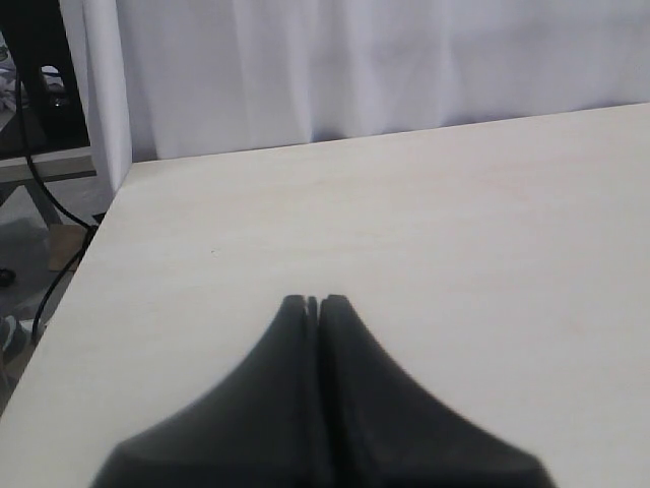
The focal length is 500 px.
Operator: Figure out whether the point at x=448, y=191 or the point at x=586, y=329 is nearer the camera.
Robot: point at x=586, y=329
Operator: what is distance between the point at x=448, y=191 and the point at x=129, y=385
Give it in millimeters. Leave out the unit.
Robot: 365
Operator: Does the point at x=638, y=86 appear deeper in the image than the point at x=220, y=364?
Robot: yes
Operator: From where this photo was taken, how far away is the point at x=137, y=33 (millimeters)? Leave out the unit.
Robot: 591
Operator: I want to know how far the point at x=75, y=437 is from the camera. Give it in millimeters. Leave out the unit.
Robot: 326
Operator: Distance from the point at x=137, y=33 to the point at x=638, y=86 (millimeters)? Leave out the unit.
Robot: 670
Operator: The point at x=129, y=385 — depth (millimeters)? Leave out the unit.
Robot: 358
